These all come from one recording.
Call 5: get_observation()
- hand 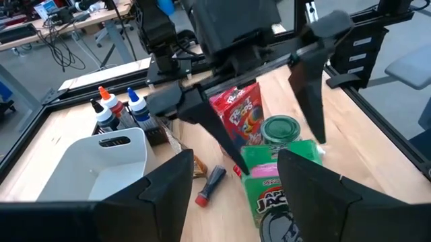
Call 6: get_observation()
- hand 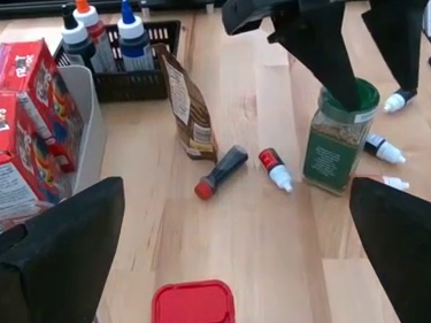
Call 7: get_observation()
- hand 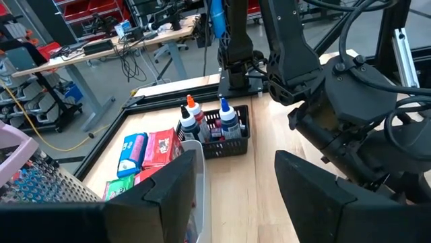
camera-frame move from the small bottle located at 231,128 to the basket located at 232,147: 0.004 m to the right, 0.037 m down and 0.015 m forward
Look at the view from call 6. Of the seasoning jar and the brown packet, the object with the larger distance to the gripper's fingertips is the brown packet.
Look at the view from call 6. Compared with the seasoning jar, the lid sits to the left in the photo.
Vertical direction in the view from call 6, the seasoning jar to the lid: down.
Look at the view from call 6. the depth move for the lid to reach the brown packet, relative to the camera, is farther
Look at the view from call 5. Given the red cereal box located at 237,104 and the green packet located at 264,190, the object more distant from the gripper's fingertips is the red cereal box.
